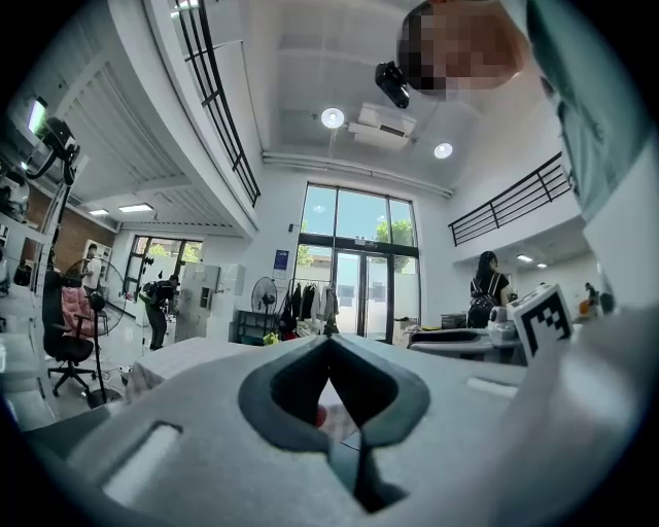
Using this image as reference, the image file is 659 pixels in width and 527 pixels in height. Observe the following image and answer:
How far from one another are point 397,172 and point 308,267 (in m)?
4.009

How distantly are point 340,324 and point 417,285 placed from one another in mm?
2478

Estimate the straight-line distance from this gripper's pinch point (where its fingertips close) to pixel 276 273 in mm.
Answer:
3479

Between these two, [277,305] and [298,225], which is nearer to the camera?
[277,305]

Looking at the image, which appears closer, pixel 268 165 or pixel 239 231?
pixel 239 231

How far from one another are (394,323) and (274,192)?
4645mm

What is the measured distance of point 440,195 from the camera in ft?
14.747

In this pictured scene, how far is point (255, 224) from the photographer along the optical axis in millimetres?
3280

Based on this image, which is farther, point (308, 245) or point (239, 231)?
point (308, 245)

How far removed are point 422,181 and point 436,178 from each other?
1.138 m

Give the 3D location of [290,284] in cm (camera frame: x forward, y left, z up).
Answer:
(338.8, 85.7, -51.7)

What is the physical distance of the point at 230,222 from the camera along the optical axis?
2.619m

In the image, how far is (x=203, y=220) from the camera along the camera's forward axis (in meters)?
3.050

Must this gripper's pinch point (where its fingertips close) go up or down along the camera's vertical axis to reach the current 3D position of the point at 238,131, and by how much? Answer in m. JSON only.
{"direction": "up", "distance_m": 2.602}

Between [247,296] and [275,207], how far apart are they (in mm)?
2296

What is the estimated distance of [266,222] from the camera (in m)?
3.616

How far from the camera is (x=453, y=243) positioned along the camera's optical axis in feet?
13.999

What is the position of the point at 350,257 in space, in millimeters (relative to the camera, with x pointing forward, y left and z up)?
(4033, -559, 97)

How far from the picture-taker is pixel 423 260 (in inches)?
158.29

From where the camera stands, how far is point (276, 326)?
3.001 meters

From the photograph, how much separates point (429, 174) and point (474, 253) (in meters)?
3.118

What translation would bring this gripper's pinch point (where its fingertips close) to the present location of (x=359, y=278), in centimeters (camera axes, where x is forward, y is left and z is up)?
(382.5, -78.0, -38.3)

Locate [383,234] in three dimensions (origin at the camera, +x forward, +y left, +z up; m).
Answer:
(4.325, -1.573, 0.796)

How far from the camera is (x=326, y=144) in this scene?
4.118m

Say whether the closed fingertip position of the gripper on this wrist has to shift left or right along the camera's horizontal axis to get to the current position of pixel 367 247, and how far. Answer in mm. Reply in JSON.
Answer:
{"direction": "right", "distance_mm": 1007}
